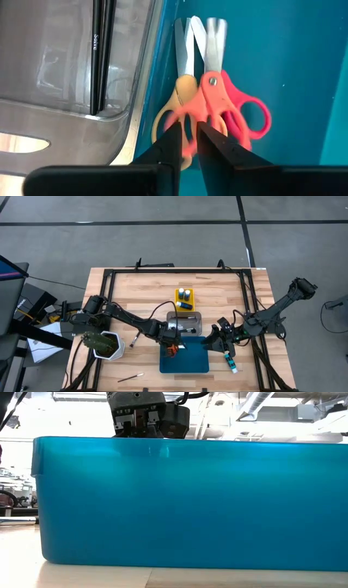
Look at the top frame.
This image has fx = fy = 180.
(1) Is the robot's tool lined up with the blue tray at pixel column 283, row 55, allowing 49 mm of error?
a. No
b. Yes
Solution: a
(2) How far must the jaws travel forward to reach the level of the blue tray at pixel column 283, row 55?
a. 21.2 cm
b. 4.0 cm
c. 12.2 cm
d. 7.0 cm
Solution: d
